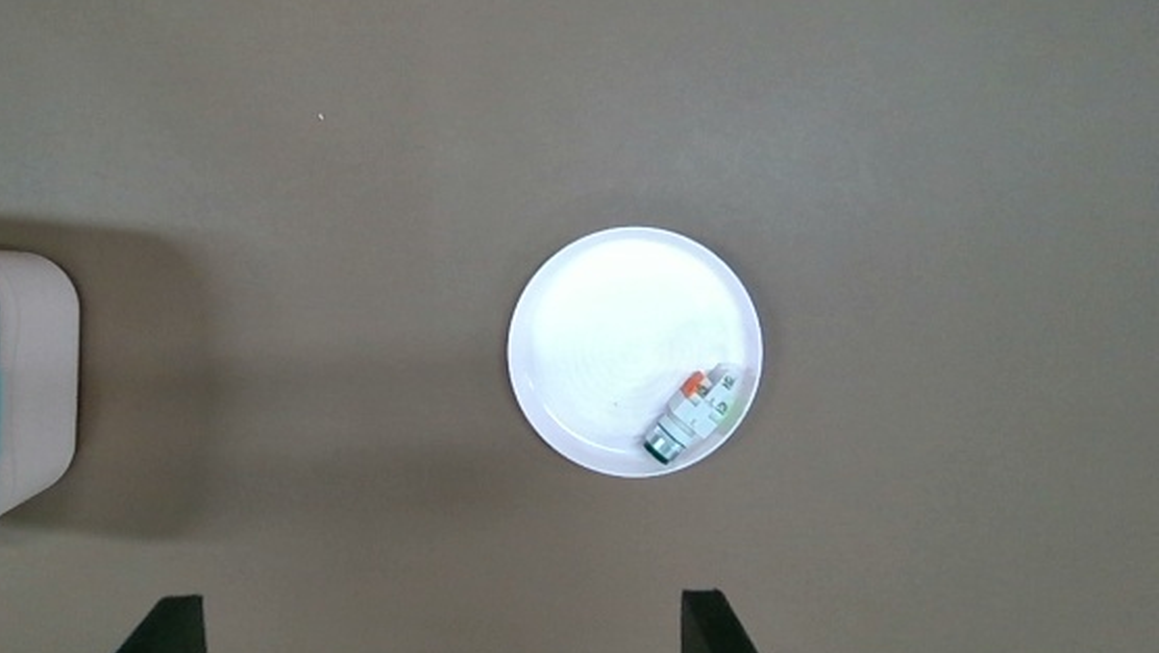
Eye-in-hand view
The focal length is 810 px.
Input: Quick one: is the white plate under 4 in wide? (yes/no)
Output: No.
